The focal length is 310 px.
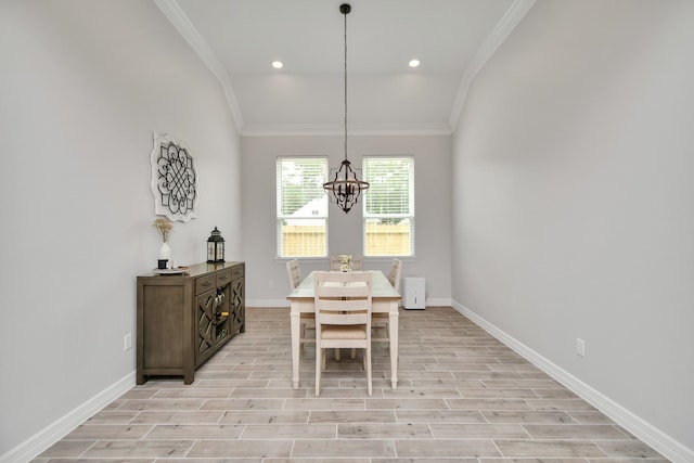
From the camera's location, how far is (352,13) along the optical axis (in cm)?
322

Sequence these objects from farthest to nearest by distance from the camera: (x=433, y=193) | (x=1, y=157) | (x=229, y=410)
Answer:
1. (x=433, y=193)
2. (x=229, y=410)
3. (x=1, y=157)

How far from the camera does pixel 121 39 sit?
2.42m

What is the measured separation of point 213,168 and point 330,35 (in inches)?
85.2

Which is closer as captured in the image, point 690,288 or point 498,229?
point 690,288

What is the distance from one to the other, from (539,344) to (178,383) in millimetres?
3138

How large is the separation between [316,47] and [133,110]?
88.3 inches

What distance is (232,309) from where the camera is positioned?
11.5 feet

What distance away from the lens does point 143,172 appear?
2.67 m

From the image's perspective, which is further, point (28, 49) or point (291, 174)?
point (291, 174)

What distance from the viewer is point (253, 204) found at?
5199 mm

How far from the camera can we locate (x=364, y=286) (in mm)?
2398

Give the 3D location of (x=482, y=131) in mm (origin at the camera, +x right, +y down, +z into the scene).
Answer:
(1727, -1276, 3994)

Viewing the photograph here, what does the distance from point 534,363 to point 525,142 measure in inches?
82.0

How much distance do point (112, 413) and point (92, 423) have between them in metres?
0.12

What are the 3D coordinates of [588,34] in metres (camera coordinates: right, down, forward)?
(1.72, -1.41, 2.23)

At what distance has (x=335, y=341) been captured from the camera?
239 centimetres

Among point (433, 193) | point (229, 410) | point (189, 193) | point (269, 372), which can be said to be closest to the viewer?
point (229, 410)

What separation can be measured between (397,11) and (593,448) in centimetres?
388

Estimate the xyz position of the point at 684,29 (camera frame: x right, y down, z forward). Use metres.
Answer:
(1.76, -1.05, 1.62)

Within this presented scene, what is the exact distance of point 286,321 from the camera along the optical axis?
4359mm

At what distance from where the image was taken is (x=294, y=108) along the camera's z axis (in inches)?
191

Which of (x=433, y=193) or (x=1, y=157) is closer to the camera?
(x=1, y=157)
